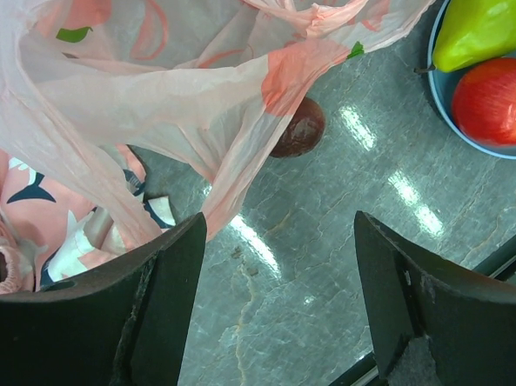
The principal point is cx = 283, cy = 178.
How far is the green pear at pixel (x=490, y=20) from the closed-fingertip point along each camera axis (x right, y down, z forward)? Report x, y, z in cm, measured from the fingertips.

(17.4, -15.1, 13.2)

Where does the red apple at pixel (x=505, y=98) lie, in cm, relative to the point between the gripper's closed fingertips? Use camera axes x right, y down, z forward.

(18.6, -8.5, 13.0)

